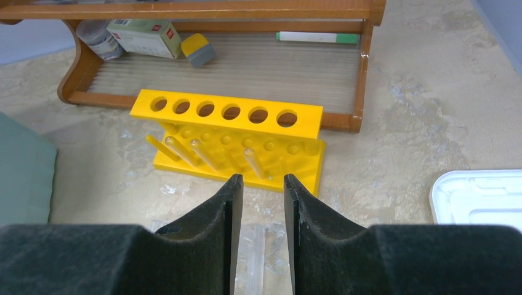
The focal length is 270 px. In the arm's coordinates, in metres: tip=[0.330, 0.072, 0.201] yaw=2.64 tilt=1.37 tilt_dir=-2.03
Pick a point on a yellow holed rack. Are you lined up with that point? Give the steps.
Yellow holed rack: pixel (216, 144)
Where the gripper would land, going straight down: (298, 235)
Error right in the picture ≈ -0.103 m
Error up in the picture ≈ 0.124 m
Picture right, in the arm's axes = (cos(yaw), sin(yaw)) = (cos(2.64), sin(2.64)) = (-0.877, 0.481)
Picture up, in the arm's axes = (-sin(yaw), cos(yaw)) = (-0.481, -0.877)
Move = error right · picture right + error up · picture up = -0.103 · (-0.877, 0.481) + 0.124 · (-0.481, -0.877) = (0.031, -0.158) m
Goal = tip + move = (0.330, 0.072) + (0.031, -0.158) = (0.361, -0.086) m
Length of the move = √(0.031² + (-0.158)²) = 0.161 m
Lined up (within 0.02 m)? 0.161 ≥ 0.02, so no
